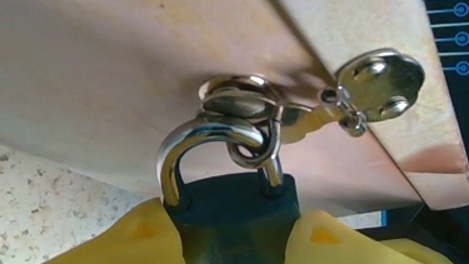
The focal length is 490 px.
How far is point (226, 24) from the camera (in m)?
0.061
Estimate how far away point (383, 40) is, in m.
0.062
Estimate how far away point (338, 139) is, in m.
0.100
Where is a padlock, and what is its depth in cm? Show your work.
Position in the image: (234, 220)
Edges: (171, 216), (297, 196)
Span in the image = sqrt((297 - 171)**2 + (216 - 196)**2) = 128 px
True span ~ 2.2 cm
Depth = focal length * true span / span in the image = 490 * 2.2 / 128 = 8.4 cm
